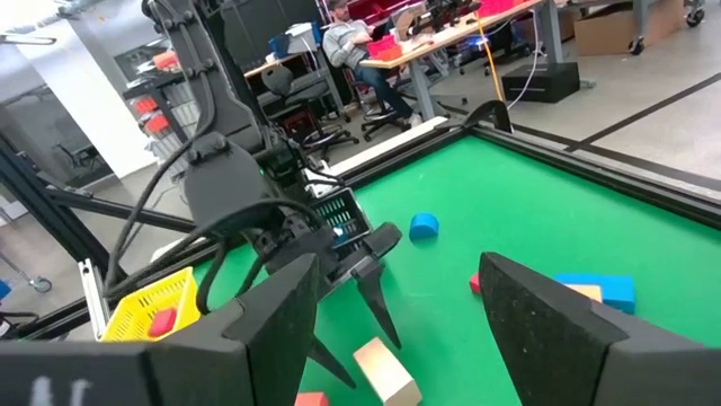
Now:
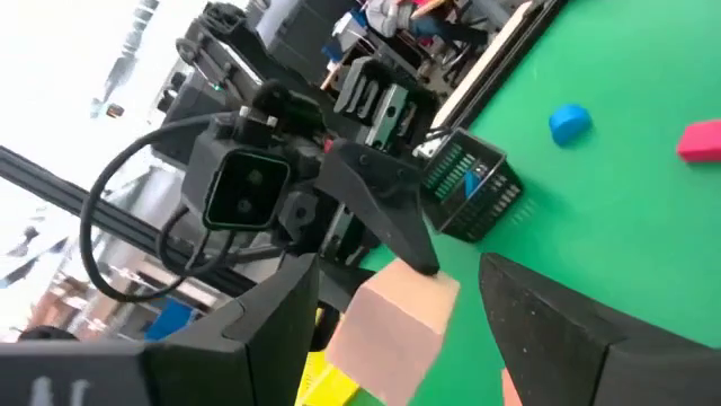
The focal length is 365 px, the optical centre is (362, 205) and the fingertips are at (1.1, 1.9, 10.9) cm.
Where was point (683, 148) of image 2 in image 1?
[473, 279]
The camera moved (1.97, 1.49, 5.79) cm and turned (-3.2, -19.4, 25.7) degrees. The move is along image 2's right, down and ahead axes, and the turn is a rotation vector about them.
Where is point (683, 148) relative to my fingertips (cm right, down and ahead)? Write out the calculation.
Match in image 1: (473, 279)
Lens distortion: small
Corrected for the turn = (473, 279) rotated by (3.2, 19.4, -25.7) degrees = (647, 174)
Parallax in x = 647 − 683 = -36 px
Pixels from centre = 647 − 362 = 285 px
Depth = (focal length × move right − pixels from centre × move ahead) ÷ parallax = (365 × 1.97 − 285 × 5.79) ÷ (-36) = (719.05 − 1650.15) ÷ (-36) = -931.1 ÷ (-36) = 25.9 cm
Right of the camera ≈ 23.0 cm
Down from the camera ≈ -4.1 cm
Offset = (right, down, depth) − fingertips = (23.0, -4.1, 25.9) − (1.1, 1.9, 10.9) = (21.9, -6.0, 15.0) cm
Would the fingertips close on that exact spot? no
